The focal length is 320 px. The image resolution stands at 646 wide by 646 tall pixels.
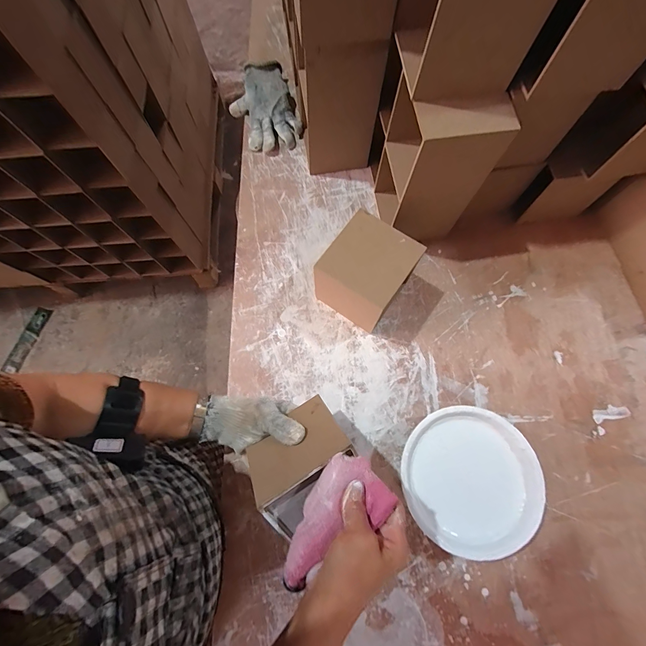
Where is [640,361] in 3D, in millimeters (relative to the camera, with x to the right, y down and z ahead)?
(489, 59, 502)

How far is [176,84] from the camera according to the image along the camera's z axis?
3.454 ft

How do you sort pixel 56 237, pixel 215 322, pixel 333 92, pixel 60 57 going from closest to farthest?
pixel 333 92 < pixel 60 57 < pixel 56 237 < pixel 215 322

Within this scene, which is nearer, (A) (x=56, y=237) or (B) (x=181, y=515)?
(B) (x=181, y=515)

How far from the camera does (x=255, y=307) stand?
1.737 feet

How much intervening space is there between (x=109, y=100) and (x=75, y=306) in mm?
938

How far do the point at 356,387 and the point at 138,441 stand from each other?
0.959ft

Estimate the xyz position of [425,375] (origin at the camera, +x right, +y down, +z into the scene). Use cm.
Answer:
(15.8, 8.2, 49.8)

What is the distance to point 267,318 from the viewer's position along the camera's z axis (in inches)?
20.64

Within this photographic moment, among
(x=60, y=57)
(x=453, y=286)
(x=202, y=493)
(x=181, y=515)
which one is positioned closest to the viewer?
(x=181, y=515)

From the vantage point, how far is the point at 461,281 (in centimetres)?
54.6

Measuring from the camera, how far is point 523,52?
0.33 meters

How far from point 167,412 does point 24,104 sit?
0.65 m

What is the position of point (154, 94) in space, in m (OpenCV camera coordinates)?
(-0.475, -0.644, 0.920)

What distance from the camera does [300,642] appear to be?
238mm

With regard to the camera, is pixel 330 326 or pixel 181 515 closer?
pixel 181 515

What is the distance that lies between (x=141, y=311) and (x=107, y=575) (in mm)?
1302

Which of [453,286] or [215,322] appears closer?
[453,286]

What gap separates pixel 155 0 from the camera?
1.00 metres

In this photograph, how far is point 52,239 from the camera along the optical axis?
0.95 metres

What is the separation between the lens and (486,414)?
0.43m

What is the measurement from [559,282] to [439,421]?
32.6 cm

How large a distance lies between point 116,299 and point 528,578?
1507mm
